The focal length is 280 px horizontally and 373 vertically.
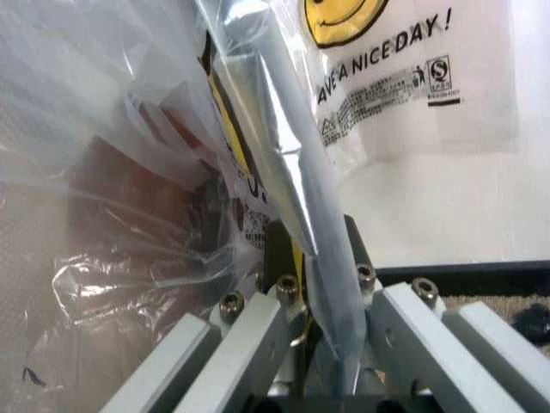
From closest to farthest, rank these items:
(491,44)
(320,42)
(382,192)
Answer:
(491,44), (320,42), (382,192)

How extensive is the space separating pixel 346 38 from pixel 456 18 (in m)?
0.116

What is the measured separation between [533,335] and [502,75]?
28.4 centimetres

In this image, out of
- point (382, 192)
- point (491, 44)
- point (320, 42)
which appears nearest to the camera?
point (491, 44)

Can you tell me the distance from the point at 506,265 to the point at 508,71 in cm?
24.2

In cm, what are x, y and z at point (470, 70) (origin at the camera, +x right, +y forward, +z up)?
(20.7, 28.8, 10.8)

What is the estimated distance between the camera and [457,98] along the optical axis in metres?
0.307

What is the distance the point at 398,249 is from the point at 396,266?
3.0cm

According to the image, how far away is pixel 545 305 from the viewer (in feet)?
1.287

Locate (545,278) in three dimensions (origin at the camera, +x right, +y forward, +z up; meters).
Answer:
(0.384, 0.387, -0.074)

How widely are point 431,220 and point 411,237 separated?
0.041m

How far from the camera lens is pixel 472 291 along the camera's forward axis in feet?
1.456

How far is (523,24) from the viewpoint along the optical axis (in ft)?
0.915

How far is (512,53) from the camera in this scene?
10.19 inches

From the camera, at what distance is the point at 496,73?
0.898 feet

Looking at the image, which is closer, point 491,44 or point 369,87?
point 491,44

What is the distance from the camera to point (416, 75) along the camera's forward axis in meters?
0.330

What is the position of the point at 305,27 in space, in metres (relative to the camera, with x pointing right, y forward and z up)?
(0.040, 0.337, 0.163)

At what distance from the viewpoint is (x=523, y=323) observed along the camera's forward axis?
39.1 cm

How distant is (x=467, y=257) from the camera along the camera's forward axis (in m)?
0.429

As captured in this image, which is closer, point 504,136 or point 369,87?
point 504,136

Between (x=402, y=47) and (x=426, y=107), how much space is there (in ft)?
0.207

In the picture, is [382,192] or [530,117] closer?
[530,117]
